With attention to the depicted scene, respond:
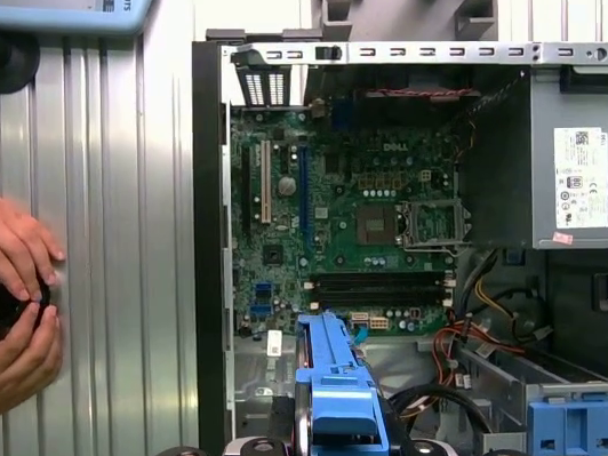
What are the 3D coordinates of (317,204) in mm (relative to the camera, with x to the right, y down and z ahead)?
(14, -25, 488)

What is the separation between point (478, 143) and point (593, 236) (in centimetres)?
14.2

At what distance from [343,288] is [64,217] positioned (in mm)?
318

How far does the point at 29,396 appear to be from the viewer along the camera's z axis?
0.472 meters

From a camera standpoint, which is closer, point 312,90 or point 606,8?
point 312,90

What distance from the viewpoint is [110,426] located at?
49.1 cm

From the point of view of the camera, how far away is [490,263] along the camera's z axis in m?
0.476

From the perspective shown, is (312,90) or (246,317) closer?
(312,90)

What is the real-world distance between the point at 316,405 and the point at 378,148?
0.401 m

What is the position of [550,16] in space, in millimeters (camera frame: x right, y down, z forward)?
(279, -239, 524)

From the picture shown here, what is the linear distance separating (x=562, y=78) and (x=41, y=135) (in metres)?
0.511

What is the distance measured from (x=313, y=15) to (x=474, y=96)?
234 mm

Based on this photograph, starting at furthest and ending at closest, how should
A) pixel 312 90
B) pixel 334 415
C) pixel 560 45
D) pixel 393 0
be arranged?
pixel 393 0, pixel 312 90, pixel 560 45, pixel 334 415

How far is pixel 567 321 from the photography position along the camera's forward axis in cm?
46.4

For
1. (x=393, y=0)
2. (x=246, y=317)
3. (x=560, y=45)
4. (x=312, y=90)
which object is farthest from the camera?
(x=393, y=0)

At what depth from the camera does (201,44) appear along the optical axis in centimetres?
33.1

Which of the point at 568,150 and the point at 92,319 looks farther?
the point at 92,319

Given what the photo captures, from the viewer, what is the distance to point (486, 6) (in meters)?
0.481

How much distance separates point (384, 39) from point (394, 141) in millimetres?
116

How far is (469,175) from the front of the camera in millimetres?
471

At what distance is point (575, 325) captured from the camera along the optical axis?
449 mm

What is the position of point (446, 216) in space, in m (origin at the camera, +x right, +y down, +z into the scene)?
(0.153, -0.012, 0.489)

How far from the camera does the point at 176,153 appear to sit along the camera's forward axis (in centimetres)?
50.3
